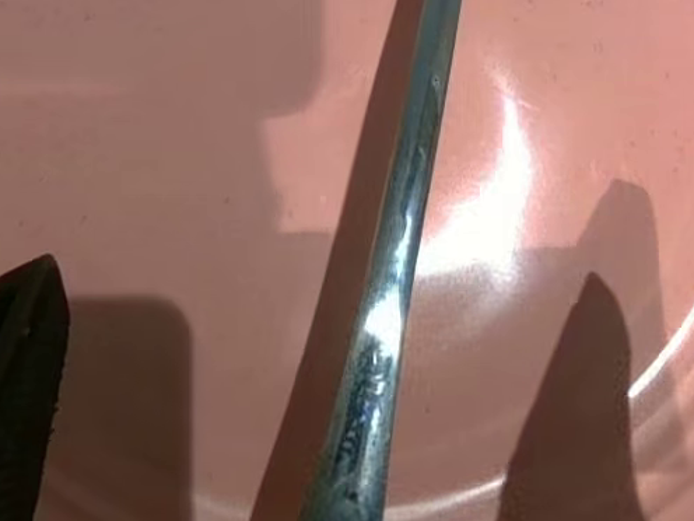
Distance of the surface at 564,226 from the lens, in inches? The surface at 564,226 sits about 6 in away.
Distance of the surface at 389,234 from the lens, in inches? Maybe 5 in.
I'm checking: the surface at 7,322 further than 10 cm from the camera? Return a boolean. false
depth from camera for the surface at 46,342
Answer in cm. That's 9 cm.
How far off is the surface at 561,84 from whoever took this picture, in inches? Maybe 6 in.
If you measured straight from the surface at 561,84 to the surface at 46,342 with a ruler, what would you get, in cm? Somewhere around 9 cm.
